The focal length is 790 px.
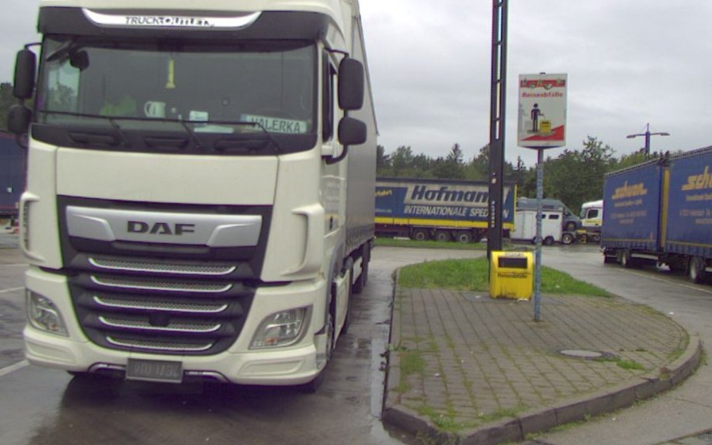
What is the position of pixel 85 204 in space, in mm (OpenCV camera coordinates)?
(-2130, -133, 6069)

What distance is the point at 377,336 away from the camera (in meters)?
10.5

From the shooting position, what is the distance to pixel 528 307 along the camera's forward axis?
1285 cm

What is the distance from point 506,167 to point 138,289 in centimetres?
1346

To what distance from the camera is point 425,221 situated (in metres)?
48.1

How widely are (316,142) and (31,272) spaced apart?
8.28ft

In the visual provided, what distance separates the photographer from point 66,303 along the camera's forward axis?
610 centimetres

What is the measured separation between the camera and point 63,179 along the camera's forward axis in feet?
20.1

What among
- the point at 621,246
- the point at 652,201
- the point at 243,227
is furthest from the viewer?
the point at 621,246

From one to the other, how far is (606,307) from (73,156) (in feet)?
32.9

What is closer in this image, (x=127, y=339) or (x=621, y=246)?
(x=127, y=339)

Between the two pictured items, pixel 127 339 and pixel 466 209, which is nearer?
pixel 127 339

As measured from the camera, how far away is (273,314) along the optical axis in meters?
6.08

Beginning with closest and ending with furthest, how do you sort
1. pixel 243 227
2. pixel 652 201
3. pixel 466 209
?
1. pixel 243 227
2. pixel 652 201
3. pixel 466 209

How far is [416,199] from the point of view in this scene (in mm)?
48328

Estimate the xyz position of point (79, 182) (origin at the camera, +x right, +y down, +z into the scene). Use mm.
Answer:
(-2183, -305, 6106)

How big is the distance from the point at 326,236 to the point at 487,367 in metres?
2.55

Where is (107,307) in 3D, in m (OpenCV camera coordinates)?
(-1.98, 0.65, 6.16)

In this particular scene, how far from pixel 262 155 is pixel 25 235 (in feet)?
6.36

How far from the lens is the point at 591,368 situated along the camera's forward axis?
326 inches

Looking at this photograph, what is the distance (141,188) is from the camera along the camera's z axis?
607 centimetres

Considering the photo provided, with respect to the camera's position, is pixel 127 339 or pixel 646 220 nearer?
pixel 127 339

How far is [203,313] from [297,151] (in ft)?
4.64
